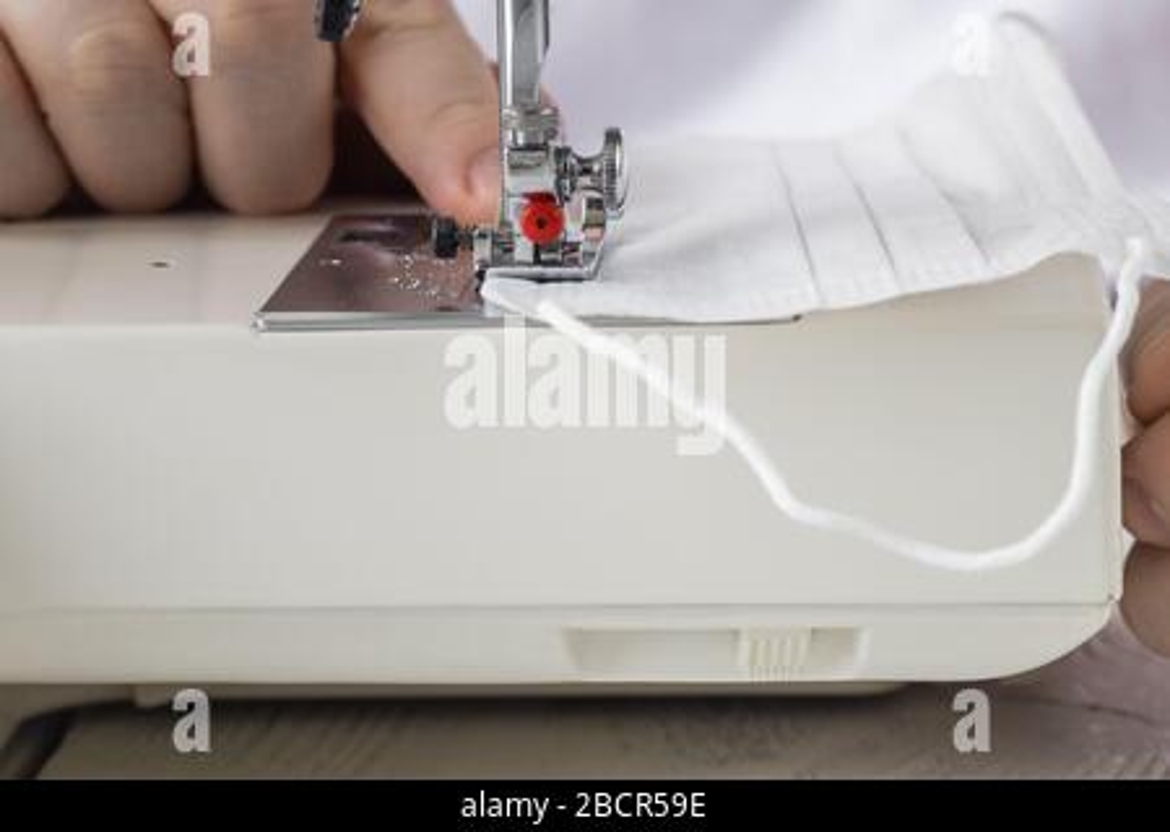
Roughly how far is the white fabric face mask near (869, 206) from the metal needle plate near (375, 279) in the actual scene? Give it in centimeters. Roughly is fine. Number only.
8

